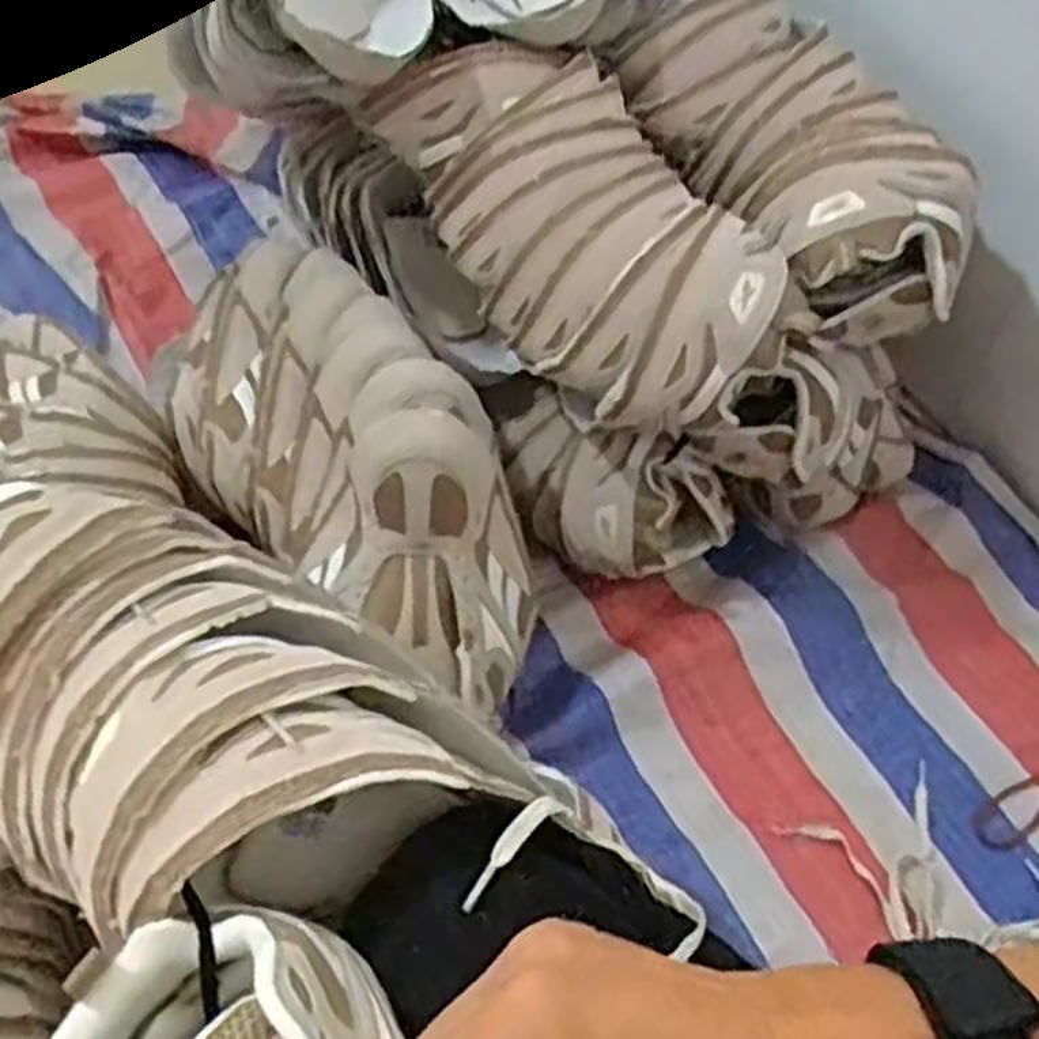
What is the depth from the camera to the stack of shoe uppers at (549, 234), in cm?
77.6
